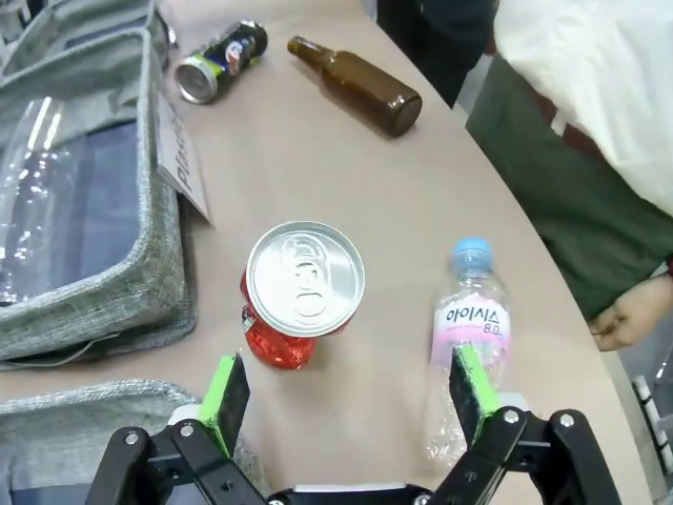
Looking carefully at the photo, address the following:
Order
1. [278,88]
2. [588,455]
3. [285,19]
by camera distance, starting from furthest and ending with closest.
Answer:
[285,19] > [278,88] > [588,455]

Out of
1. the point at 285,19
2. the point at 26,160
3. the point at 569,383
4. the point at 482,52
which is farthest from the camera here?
the point at 482,52

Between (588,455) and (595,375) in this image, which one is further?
(595,375)

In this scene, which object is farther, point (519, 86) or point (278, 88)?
point (278, 88)

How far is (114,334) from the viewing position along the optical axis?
0.684 ft

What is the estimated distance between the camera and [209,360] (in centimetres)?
25.1

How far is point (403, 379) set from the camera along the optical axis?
0.851 feet

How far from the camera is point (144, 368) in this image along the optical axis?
24.1 cm

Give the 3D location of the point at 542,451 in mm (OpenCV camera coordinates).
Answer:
(56, 52, 84)

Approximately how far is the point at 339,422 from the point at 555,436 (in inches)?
7.03

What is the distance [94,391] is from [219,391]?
0.088m

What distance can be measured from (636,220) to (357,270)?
305 mm

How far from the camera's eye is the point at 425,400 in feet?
0.828

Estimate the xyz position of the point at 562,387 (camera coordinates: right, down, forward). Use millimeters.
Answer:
(184, 105, 264)

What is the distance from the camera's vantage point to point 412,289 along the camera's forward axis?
29.9 centimetres

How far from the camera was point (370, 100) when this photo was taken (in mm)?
374

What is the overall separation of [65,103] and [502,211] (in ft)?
1.579

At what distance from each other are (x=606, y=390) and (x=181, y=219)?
395 millimetres

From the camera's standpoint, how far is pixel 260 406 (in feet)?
0.784

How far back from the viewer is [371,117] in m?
0.387

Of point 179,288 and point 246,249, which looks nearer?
point 179,288

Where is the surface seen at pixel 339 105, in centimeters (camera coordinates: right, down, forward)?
(0.2, -17.6, 41.5)

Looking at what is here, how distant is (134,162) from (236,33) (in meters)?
0.211
